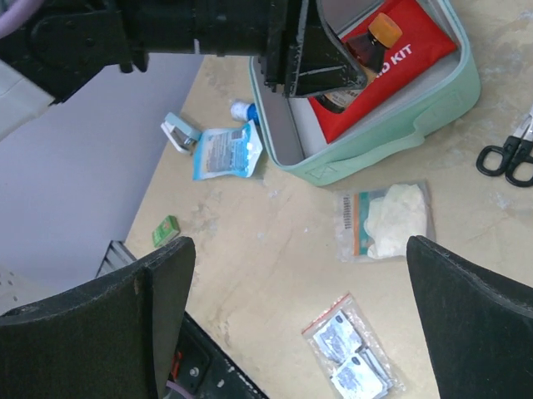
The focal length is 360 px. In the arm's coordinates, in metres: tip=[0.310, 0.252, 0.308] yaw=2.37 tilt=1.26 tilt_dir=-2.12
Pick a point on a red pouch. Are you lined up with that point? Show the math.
Red pouch: pixel (423, 45)
Spot straight below the gripper: (461, 285)
Error right in the image ≈ 0.001 m
Error up in the image ≈ 0.277 m
Image right, in the arm's axes = (cos(yaw), sin(yaw)) = (cos(2.37), sin(2.37)) = (-0.717, 0.697)
Image up, in the arm's axes = (-sin(yaw), cos(yaw)) = (-0.697, -0.717)
Move = error right * image right + error up * image up = 0.001 * (-0.717, 0.697) + 0.277 * (-0.697, -0.717) = (-0.194, -0.198) m
Target = tip + move = (0.310, 0.252) + (-0.194, -0.198) = (0.116, 0.054) m
Length of the move = sqrt((-0.194)^2 + (-0.198)^2) = 0.277 m
Lined up (within 0.02 m)? 0.277 >= 0.02, so no
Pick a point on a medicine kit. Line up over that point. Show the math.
Medicine kit: pixel (435, 99)
Spot straight below the gripper: (461, 285)
Error right in the image ≈ 0.015 m (as if seen from straight overhead; perspective puts the point's pixel left of the landing spot)
Error up in the image ≈ 0.180 m
Image right, in the arm's axes = (cos(yaw), sin(yaw)) = (cos(2.37), sin(2.37)) = (-0.717, 0.697)
Image up, in the arm's axes = (-sin(yaw), cos(yaw)) = (-0.697, -0.717)
Move = error right * image right + error up * image up = 0.015 * (-0.717, 0.697) + 0.180 * (-0.697, -0.717) = (-0.136, -0.119) m
Target = tip + move = (0.310, 0.252) + (-0.136, -0.119) = (0.174, 0.133) m
Length of the move = sqrt((-0.136)^2 + (-0.119)^2) = 0.181 m
Lined up before the move (within 0.02 m)? 0.181 >= 0.02, so no
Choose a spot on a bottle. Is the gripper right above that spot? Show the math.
Bottle: pixel (366, 46)
Spot straight below the gripper: (461, 285)
Error right in the image ≈ -0.025 m
Error up in the image ≈ 0.212 m
Image right, in the arm's axes = (cos(yaw), sin(yaw)) = (cos(2.37), sin(2.37)) = (-0.717, 0.697)
Image up, in the arm's axes = (-sin(yaw), cos(yaw)) = (-0.697, -0.717)
Move = error right * image right + error up * image up = -0.025 * (-0.717, 0.697) + 0.212 * (-0.697, -0.717) = (-0.130, -0.169) m
Target = tip + move = (0.310, 0.252) + (-0.130, -0.169) = (0.180, 0.083) m
Length of the move = sqrt((-0.130)^2 + (-0.169)^2) = 0.213 m
Lined up (within 0.02 m)? 0.213 >= 0.02, so no
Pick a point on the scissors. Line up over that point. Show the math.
Scissors: pixel (519, 145)
Spot straight below the gripper: (461, 285)
Error right in the image ≈ 0.076 m
Error up in the image ≈ 0.140 m
Image right, in the arm's axes = (cos(yaw), sin(yaw)) = (cos(2.37), sin(2.37)) = (-0.717, 0.697)
Image up, in the arm's axes = (-sin(yaw), cos(yaw)) = (-0.697, -0.717)
Move = error right * image right + error up * image up = 0.076 * (-0.717, 0.697) + 0.140 * (-0.697, -0.717) = (-0.152, -0.047) m
Target = tip + move = (0.310, 0.252) + (-0.152, -0.047) = (0.158, 0.205) m
Length of the move = sqrt((-0.152)^2 + (-0.047)^2) = 0.159 m
Lined up before the move (within 0.02 m)? 0.159 >= 0.02, so no
